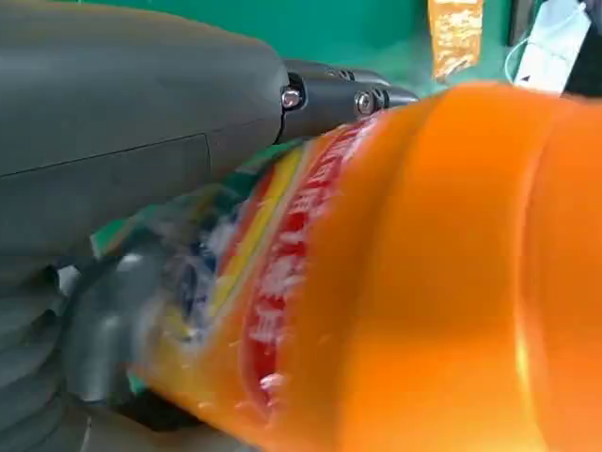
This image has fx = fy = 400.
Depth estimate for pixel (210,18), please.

Roughly 0.27 meters.

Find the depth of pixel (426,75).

About 0.48 meters from the camera.

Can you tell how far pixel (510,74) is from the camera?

It's roughly 0.69 meters from the lens.

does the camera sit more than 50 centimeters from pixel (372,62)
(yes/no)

no

